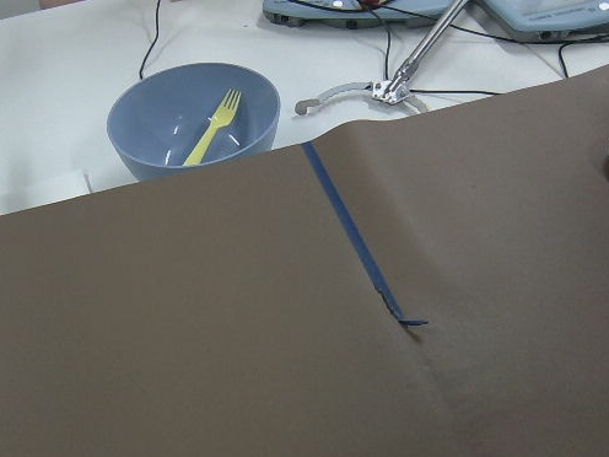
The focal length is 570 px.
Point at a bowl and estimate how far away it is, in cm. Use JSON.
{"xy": [156, 122], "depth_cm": 69.5}
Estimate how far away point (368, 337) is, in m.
0.428
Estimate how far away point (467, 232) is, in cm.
47.7
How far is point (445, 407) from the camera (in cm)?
38.7
